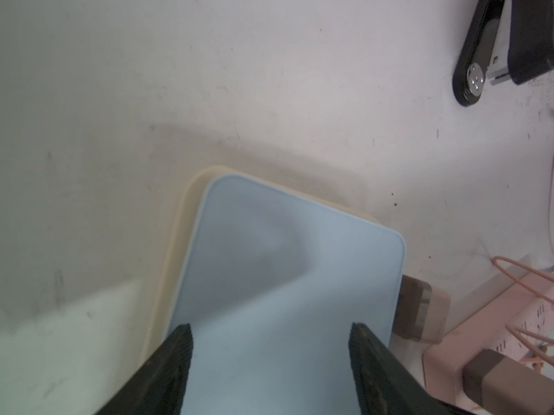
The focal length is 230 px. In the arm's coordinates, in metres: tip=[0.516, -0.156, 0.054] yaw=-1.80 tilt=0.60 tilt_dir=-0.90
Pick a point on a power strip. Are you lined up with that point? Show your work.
Power strip: pixel (517, 309)
Going straight down, the gripper lands at: (263, 324)
Gap right in the picture ≈ 0.279 m
Gap up in the picture ≈ -0.051 m (as if seen from straight overhead; perspective puts the point's pixel above the landing spot)
Picture right, in the arm's axes = (cos(yaw), sin(yaw)) = (cos(-1.80), sin(-1.80)) = (-0.227, -0.974)
Picture up, in the arm's axes = (-sin(yaw), cos(yaw)) = (0.974, -0.227)
Move = gap right * picture right + gap up * picture up = 0.279 * (-0.227, -0.974) + (-0.051) * (0.974, -0.227) = (-0.113, -0.260) m
Target = tip + move = (0.516, -0.156) + (-0.113, -0.260) = (0.403, -0.416) m
Distance to move = sqrt((-0.113)^2 + (-0.260)^2) = 0.283 m
Lined up (within 0.02 m)? 0.283 >= 0.02, so no
